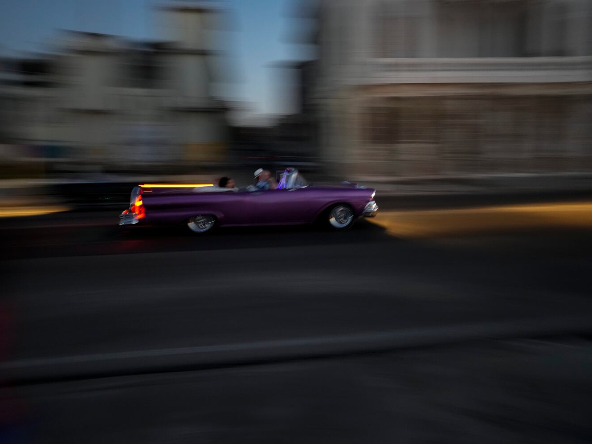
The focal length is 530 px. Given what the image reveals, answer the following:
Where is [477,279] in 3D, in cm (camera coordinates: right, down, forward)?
(198, 62, 578)

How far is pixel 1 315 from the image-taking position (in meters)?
4.81

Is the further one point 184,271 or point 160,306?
point 184,271

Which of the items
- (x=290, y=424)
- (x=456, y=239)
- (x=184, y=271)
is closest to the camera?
(x=290, y=424)

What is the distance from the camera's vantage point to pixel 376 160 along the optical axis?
2007 centimetres

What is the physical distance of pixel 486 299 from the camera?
5.02 meters

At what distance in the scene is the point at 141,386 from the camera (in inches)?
134

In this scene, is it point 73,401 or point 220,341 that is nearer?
point 73,401

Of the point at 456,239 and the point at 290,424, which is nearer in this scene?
the point at 290,424

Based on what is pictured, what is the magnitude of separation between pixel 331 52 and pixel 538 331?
19657 millimetres

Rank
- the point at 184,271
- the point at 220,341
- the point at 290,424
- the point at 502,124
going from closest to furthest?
the point at 290,424 → the point at 220,341 → the point at 184,271 → the point at 502,124

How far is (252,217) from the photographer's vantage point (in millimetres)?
8483

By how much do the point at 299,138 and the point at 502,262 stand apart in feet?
111

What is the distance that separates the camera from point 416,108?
19.8 m

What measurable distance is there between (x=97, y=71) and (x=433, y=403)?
23.1m

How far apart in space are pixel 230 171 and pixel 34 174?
8491mm

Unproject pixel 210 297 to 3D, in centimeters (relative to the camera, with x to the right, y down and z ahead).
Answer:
(-84, 75, 524)

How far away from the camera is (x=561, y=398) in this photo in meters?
3.16

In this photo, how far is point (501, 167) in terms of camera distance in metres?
19.9

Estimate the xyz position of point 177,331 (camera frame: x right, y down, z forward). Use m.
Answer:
(-0.97, 0.89, 4.34)

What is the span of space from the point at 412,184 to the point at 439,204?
6.08 meters

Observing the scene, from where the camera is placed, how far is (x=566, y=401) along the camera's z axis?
3.12 m

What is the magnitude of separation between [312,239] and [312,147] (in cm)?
2285
